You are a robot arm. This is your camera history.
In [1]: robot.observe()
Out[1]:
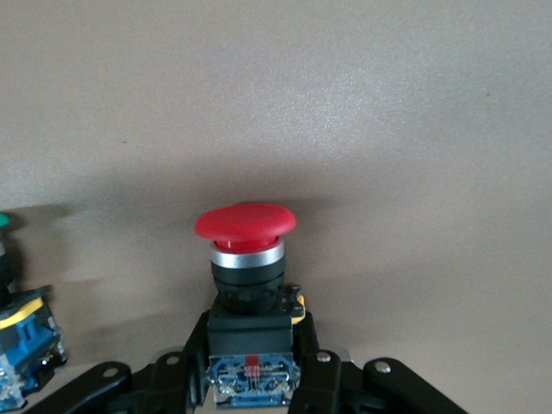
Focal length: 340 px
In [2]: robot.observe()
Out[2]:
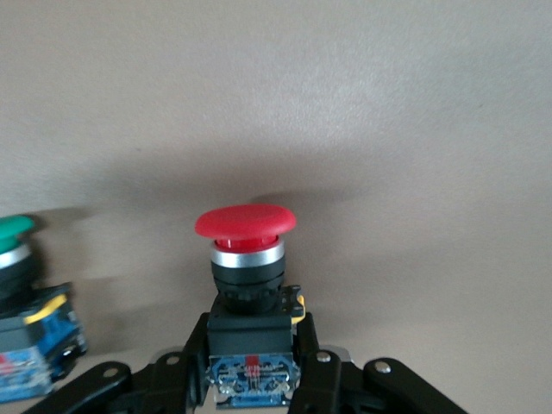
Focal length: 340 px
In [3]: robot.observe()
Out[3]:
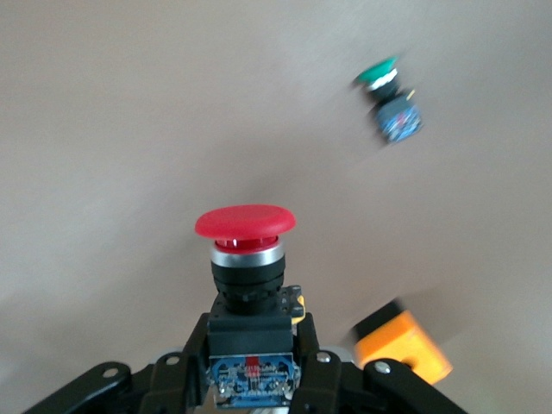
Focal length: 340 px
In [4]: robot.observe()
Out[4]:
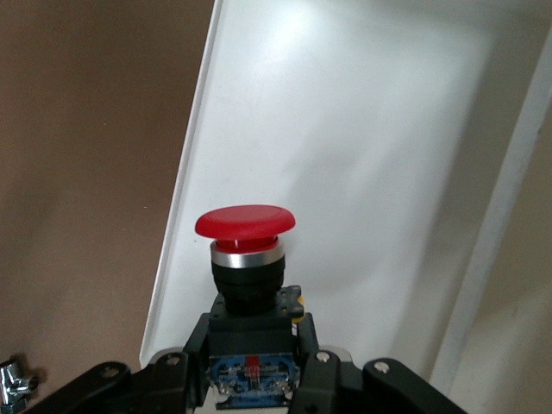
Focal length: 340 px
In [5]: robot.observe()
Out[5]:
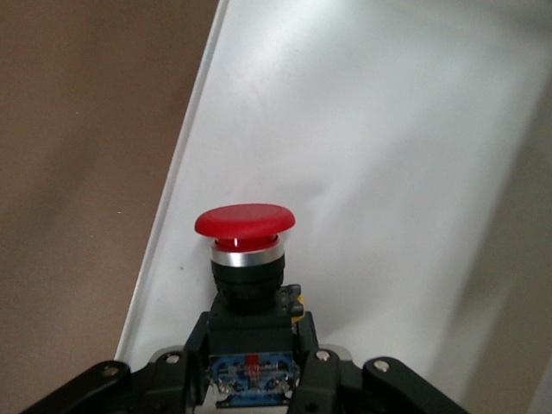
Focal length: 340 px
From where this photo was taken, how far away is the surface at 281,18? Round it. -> 14 centimeters
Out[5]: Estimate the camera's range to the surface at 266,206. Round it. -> 14 centimeters
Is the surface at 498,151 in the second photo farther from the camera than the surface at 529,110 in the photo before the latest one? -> no
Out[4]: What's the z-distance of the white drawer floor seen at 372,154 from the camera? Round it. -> 19 centimeters
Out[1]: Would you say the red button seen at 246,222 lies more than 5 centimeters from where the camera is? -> yes
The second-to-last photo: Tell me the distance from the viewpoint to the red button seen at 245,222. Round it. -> 13 centimeters
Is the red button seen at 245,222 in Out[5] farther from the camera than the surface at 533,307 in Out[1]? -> no
